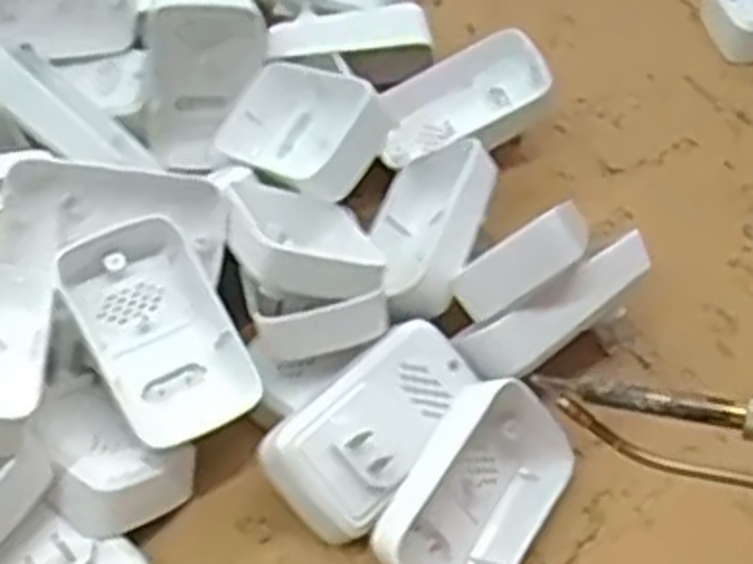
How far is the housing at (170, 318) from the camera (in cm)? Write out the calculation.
Edge pixels: (103, 230), (205, 435)
Actual span ≈ 10.0 cm
Span in pixels = √((205 − 103)² + (435 − 230)²) = 229 px
Focal length ≈ 1100 px
Depth = focal length × actual span / span in pixels = 1100 × 10.0 / 229 = 48.0 cm
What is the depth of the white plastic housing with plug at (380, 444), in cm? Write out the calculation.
Edge pixels: (289, 505), (464, 360)
Actual span ≈ 9.5 cm
Span in pixels = √((464 − 289)² + (505 − 360)²) = 227 px
Depth = focal length × actual span / span in pixels = 1100 × 9.5 / 227 = 46.0 cm
